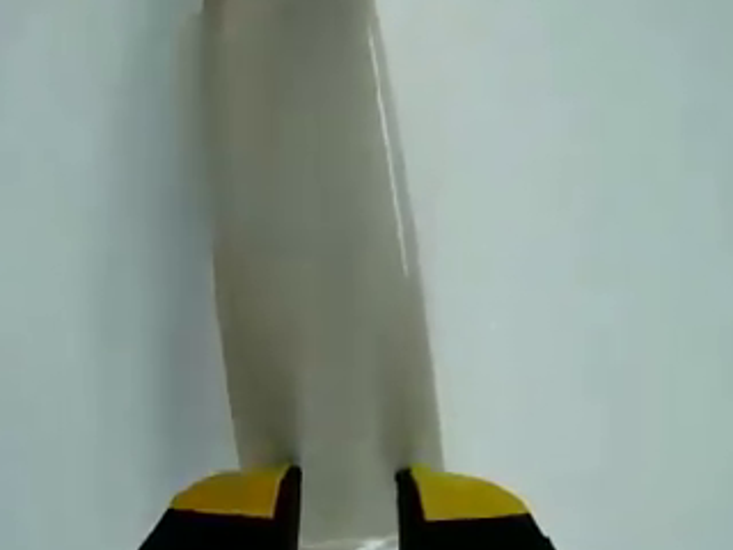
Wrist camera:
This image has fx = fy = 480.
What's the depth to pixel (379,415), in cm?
~13 cm
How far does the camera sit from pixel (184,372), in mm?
~149 mm
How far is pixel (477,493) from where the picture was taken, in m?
~0.09 m
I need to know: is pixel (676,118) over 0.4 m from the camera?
no
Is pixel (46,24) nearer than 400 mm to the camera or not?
yes
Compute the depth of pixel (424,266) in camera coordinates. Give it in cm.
~16 cm
